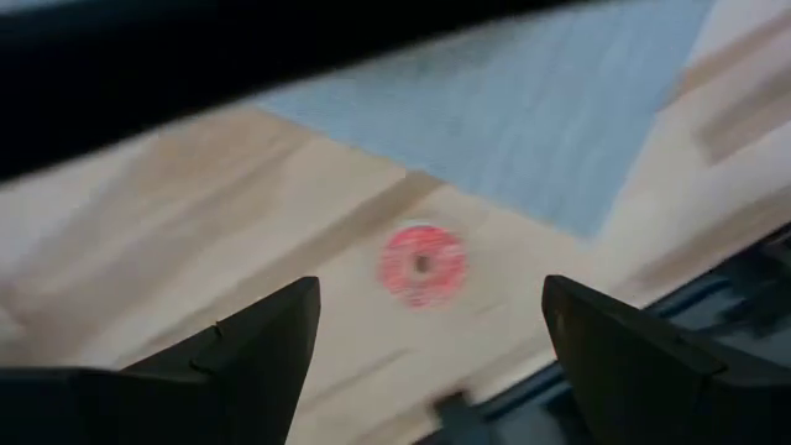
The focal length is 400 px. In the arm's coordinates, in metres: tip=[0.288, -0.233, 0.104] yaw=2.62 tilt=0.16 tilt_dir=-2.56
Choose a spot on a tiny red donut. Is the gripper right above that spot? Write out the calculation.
Tiny red donut: at (423, 262)
Spot straight below the gripper: (401, 217)
Gap right in the picture: about 0.011 m
Gap up in the picture: about -0.023 m
Picture right, in the arm's axes = (cos(yaw), sin(yaw)) = (cos(2.62), sin(2.62)) = (-0.867, 0.498)
Picture up, in the arm's axes = (-sin(yaw), cos(yaw)) = (-0.498, -0.867)
Move = gap right * picture right + gap up * picture up = 0.011 * (-0.867, 0.498) + (-0.023) * (-0.498, -0.867) = (0.002, 0.025) m
Target = tip + move = (0.288, -0.233) + (0.002, 0.025) = (0.290, -0.208) m
Distance to move = sqrt(0.002^2 + 0.025^2) = 0.025 m
Lined up (within 0.02 m)? 0.025 >= 0.02, so no
